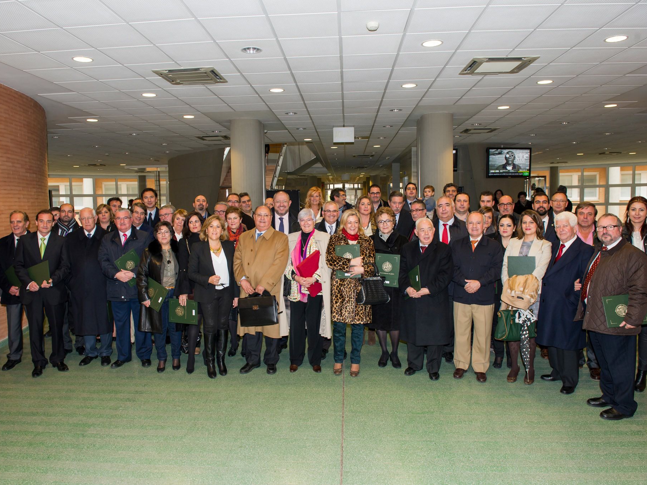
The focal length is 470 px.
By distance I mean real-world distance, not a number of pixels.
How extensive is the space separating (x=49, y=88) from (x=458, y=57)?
6079 mm

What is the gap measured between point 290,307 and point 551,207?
6455 mm

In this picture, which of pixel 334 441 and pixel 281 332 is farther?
pixel 281 332

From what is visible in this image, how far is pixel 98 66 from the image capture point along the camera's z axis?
239 inches

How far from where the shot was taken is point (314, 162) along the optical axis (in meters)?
20.3

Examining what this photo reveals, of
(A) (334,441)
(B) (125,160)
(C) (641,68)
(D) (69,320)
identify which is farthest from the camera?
(B) (125,160)

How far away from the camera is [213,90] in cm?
757

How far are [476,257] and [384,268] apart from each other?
911 millimetres

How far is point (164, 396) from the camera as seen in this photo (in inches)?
174

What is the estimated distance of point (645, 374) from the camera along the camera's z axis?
457cm

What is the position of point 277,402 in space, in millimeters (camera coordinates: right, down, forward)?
(-423, 1465, 4274)

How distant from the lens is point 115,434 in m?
3.69

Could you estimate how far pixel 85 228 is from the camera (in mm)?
5300

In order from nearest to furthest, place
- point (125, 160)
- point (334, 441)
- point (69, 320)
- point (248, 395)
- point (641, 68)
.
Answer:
point (334, 441), point (248, 395), point (69, 320), point (641, 68), point (125, 160)

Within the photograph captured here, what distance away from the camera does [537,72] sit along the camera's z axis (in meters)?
6.90

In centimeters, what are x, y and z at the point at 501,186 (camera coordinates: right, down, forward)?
(660, -209, 1759)

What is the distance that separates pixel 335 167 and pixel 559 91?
17.8m

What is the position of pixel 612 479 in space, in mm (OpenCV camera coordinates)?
(1861, 1533, 3077)

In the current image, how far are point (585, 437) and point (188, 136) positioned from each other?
11.6 metres

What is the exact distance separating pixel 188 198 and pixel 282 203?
1275cm

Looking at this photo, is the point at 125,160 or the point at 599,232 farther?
the point at 125,160

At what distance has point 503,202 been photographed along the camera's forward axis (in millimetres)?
6119

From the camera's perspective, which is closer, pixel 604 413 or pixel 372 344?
pixel 604 413
